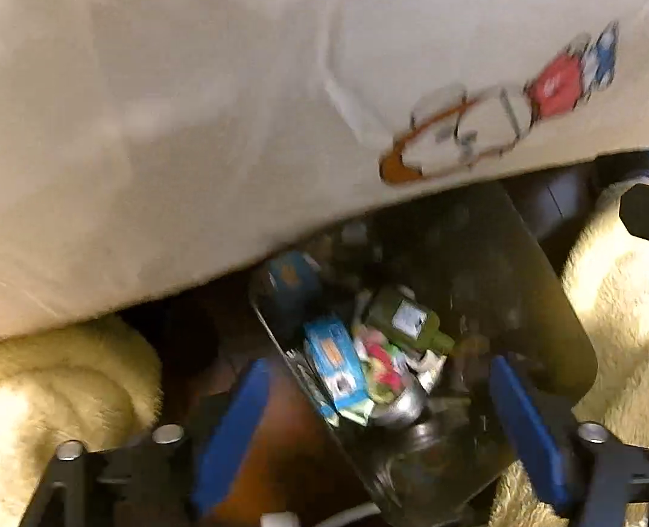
Guess how far the spot at (111, 174) is from the lens. (in centimetres)
Answer: 8.6
For this image, determine the depth of the spot at (642, 359). (in centimetres)
Answer: 20.7
What's the camera's distance to the spot at (464, 62)? (in centimetres)
Answer: 9.7
